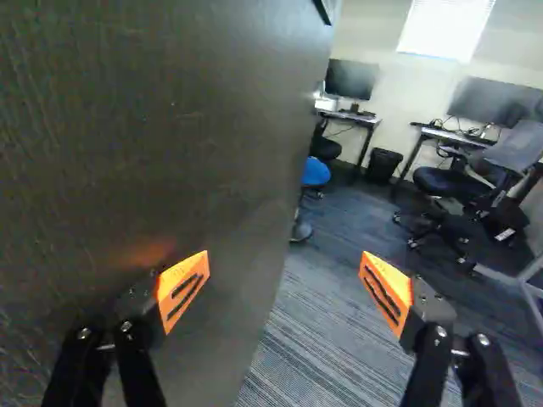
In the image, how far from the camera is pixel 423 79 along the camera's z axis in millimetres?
2125

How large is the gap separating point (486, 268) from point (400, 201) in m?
1.024

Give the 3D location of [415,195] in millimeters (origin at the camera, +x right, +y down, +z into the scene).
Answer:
(1681, -196, 2479)

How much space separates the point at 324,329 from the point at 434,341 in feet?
3.514

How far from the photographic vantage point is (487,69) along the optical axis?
185.1 cm

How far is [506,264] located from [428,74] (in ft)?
6.497

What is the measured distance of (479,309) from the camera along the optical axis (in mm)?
1219

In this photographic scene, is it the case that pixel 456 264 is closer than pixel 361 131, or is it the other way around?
pixel 456 264

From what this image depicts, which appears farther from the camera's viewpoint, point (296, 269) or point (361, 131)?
point (361, 131)

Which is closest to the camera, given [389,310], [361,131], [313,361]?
[389,310]

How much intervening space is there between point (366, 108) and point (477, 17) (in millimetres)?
1198

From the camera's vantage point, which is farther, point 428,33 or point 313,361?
point 428,33

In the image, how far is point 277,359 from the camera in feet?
2.885

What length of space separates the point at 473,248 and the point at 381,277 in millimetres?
2340

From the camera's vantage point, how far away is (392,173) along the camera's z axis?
2.550 meters

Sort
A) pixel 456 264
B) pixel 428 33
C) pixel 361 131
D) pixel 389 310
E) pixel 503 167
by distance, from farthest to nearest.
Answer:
pixel 361 131, pixel 428 33, pixel 456 264, pixel 503 167, pixel 389 310

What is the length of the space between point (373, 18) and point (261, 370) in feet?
10.655

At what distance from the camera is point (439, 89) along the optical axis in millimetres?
2098

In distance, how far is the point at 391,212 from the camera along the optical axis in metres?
2.076

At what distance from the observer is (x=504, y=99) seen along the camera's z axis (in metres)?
1.801

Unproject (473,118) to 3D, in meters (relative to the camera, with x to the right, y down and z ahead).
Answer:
(1.959, -0.936, 1.980)

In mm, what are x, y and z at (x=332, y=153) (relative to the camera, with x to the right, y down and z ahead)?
(498, -539, 1892)

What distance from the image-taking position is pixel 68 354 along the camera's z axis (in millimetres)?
89
